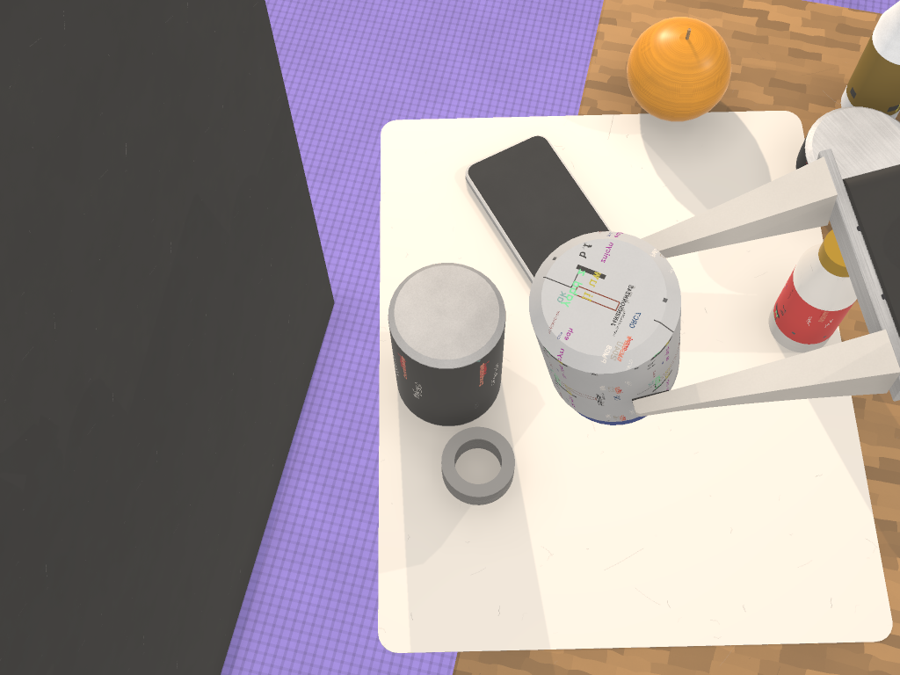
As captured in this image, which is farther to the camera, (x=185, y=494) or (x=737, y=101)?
(x=185, y=494)

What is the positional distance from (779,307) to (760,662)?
242mm

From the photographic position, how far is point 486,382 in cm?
74.9

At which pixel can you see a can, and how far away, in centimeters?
[447,343], 70.5 centimeters

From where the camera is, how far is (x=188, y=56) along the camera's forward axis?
0.969 meters

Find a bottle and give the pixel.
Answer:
(813,299)

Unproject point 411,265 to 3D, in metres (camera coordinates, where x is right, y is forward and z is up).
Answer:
(-0.029, 0.854, 0.054)

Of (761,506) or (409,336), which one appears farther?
(761,506)

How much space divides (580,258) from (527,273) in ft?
1.158

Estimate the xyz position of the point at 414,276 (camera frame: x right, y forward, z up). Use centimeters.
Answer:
(-2.3, 72.5, 3.9)

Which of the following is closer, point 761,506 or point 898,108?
point 761,506

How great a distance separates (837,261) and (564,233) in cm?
20.9

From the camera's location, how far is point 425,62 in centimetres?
193.4

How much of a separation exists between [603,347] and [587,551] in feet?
1.044

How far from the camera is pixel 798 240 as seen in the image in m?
0.859

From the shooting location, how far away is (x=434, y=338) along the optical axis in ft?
2.319

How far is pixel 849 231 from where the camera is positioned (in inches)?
20.36

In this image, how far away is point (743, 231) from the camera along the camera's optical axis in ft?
1.758

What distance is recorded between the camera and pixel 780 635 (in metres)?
0.737
